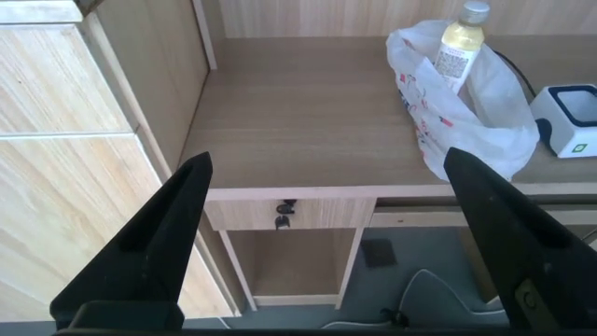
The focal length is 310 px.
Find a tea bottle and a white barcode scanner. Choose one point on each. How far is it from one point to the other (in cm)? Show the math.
Tea bottle: at (459, 47), depth ≈ 48.2 cm
White barcode scanner: at (571, 105), depth ≈ 48.9 cm
Offset in the image plane ≈ 20.7 cm
Depth offset = 48.9 - 48.2 = 0.7 cm
Straight-line distance = √(offset in the image plane² + depth offset²) = √(20.7² + 0.7²) = 20.7 cm
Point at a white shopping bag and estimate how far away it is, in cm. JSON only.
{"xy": [471, 116], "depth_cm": 41.1}
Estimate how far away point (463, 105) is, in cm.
41.7
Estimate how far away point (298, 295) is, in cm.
92.3
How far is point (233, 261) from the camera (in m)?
0.702
